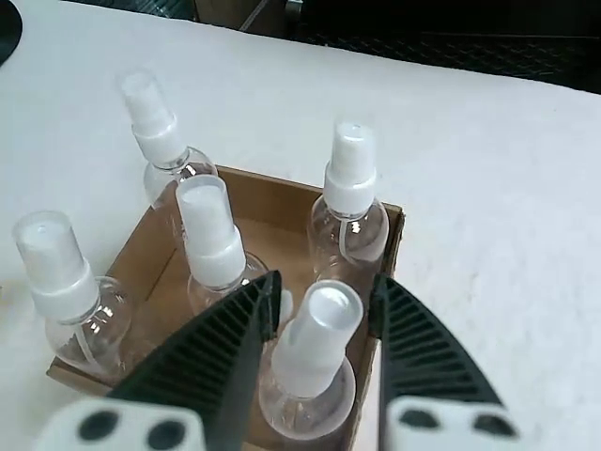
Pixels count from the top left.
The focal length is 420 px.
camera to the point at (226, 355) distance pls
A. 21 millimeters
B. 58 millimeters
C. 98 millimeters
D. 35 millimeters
C
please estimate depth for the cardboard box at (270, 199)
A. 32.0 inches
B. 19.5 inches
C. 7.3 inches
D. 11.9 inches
D
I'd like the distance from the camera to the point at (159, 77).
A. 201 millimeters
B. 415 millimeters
B
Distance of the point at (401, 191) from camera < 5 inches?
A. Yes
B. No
B
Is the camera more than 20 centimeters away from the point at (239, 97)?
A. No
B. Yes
B
